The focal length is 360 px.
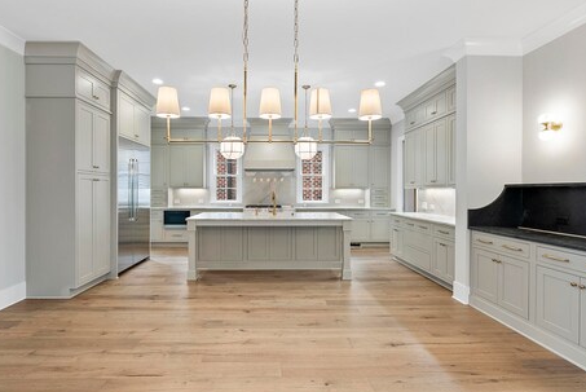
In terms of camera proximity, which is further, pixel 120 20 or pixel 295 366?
pixel 120 20

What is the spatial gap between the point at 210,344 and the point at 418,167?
401 cm

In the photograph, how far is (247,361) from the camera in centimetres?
260

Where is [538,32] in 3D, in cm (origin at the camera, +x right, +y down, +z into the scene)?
(240, -161, 363)

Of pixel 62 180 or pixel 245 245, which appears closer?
pixel 62 180

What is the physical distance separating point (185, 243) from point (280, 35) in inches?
210

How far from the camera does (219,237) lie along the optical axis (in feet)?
16.2

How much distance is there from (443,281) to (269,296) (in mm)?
2223

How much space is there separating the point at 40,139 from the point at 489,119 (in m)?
4.94

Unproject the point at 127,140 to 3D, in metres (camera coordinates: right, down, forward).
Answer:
(-2.43, -0.81, 5.08)

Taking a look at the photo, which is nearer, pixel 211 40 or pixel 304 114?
pixel 211 40

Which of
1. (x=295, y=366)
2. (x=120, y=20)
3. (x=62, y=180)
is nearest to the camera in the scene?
(x=295, y=366)

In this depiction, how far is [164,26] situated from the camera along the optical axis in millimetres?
3406

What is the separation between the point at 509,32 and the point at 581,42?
0.64 m

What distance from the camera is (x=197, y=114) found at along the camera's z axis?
7317mm

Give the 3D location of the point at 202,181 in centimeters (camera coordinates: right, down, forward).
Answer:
(-203, -32, 781)

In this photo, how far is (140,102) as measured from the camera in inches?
218

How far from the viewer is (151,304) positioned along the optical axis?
3.81 meters

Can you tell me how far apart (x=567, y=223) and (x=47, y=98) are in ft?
17.8

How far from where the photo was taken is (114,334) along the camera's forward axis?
119 inches

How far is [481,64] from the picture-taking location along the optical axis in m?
3.93

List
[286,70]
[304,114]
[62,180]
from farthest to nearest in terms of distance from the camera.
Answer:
[304,114] > [286,70] > [62,180]

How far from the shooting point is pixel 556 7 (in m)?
3.19
